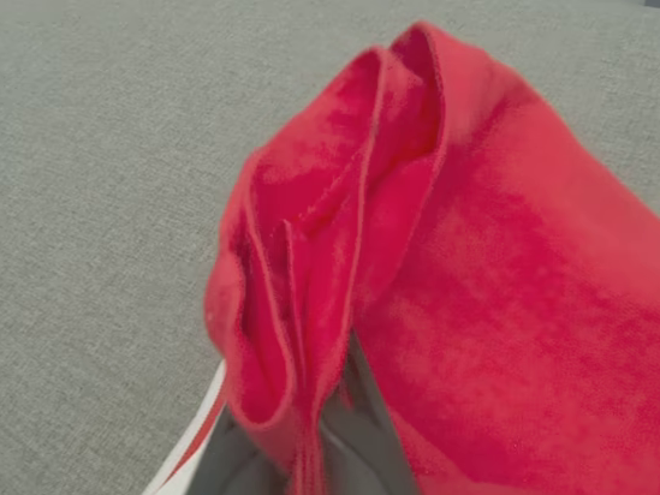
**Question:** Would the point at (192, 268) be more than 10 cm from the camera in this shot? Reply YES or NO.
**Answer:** YES.

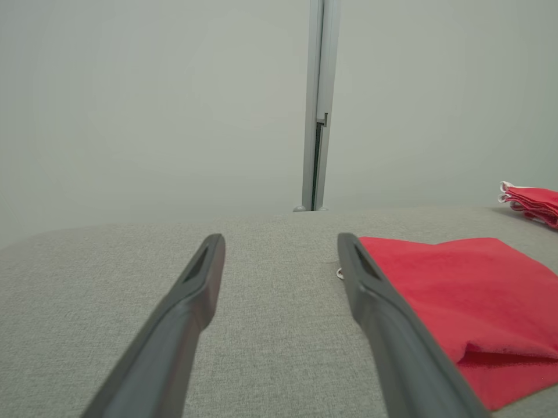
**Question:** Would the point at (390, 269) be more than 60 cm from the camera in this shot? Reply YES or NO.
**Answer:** NO.

